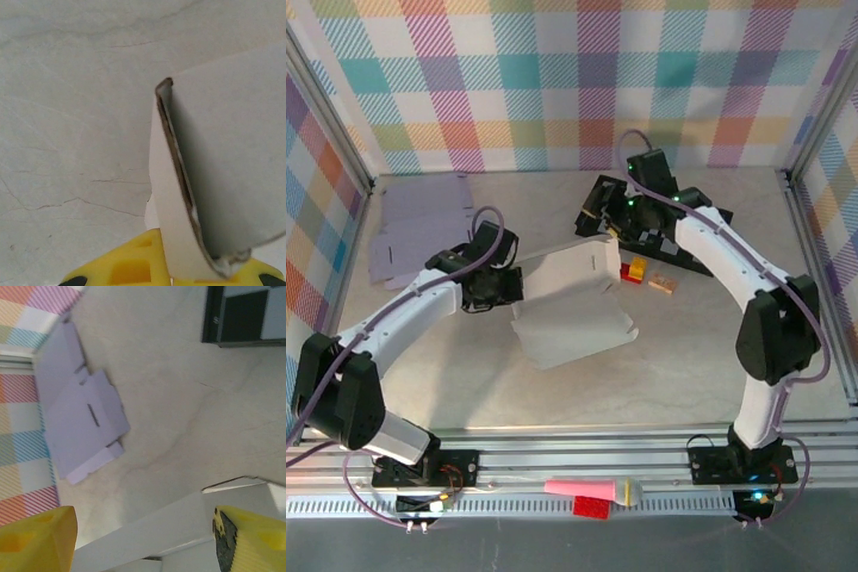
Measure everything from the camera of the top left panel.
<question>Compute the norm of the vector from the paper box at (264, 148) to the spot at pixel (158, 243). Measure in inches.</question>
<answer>Approx. 1.8 inches</answer>
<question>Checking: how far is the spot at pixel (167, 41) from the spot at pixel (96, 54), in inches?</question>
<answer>Approx. 2.1 inches</answer>
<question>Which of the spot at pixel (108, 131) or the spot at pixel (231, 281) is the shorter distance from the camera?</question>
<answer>The spot at pixel (231, 281)</answer>
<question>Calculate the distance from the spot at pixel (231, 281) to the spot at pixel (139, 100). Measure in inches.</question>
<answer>Approx. 6.3 inches</answer>
